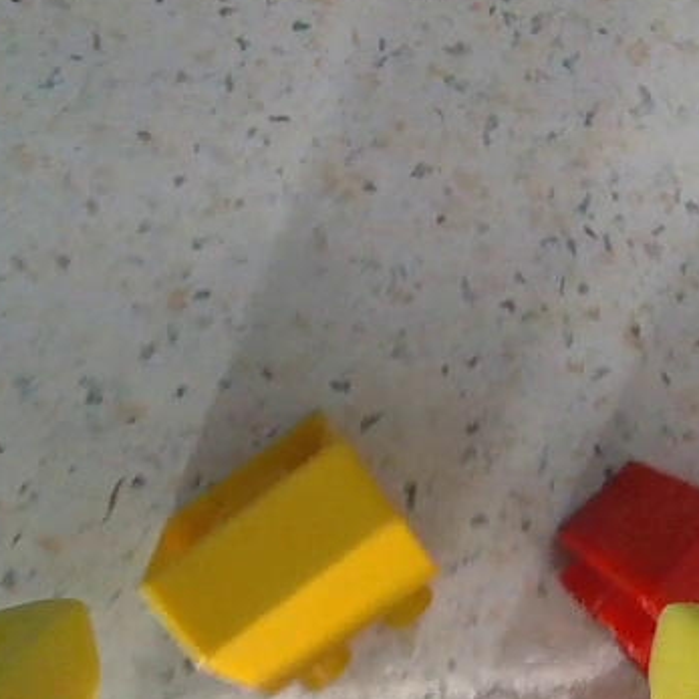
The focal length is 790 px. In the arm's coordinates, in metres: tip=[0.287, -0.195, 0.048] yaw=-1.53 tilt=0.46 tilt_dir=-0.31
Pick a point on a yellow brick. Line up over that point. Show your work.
Yellow brick: at (295, 552)
Where the gripper would land: (357, 609)
Offset right in the picture: about -0.009 m
Offset up in the picture: about 0.009 m
Picture right, in the arm's axes = (cos(yaw), sin(yaw)) = (cos(-1.53), sin(-1.53)) = (0.041, -0.999)
Picture up, in the arm's axes = (-sin(yaw), cos(yaw)) = (0.999, 0.041)
Move = offset right * picture right + offset up * picture up = -0.009 * (0.041, -0.999) + 0.009 * (0.999, 0.041) = (0.009, 0.009) m
New position = tip + move = (0.287, -0.195) + (0.009, 0.009) = (0.296, -0.186) m
Length of the move = sqrt(0.009^2 + 0.009^2) = 0.013 m
Already lined up (within 0.02 m)? 0.013 < 0.02, so yes
